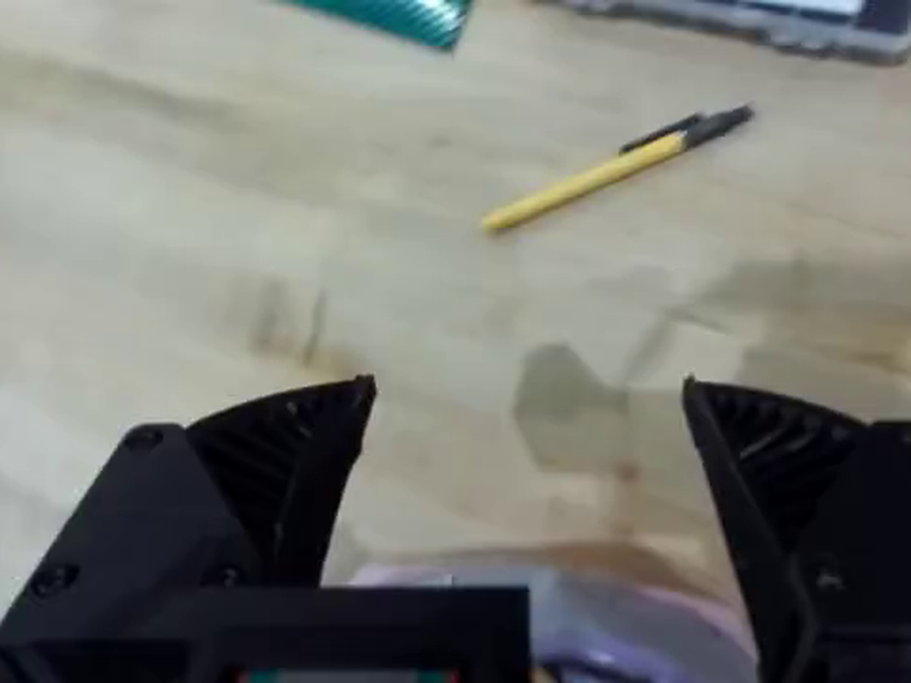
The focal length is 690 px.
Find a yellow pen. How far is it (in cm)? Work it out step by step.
Position in the image: (695, 129)
Edges: (483, 222), (747, 107)
Span in pixels = sqrt((747 - 483)**2 + (222 - 107)**2) = 288 px
Actual span ~ 14.6 cm
Distance = focal length * actual span / span in pixels = 690 * 14.6 / 288 = 35.0 cm
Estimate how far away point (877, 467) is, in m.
0.13
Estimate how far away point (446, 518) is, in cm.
38.7
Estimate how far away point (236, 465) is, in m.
0.14
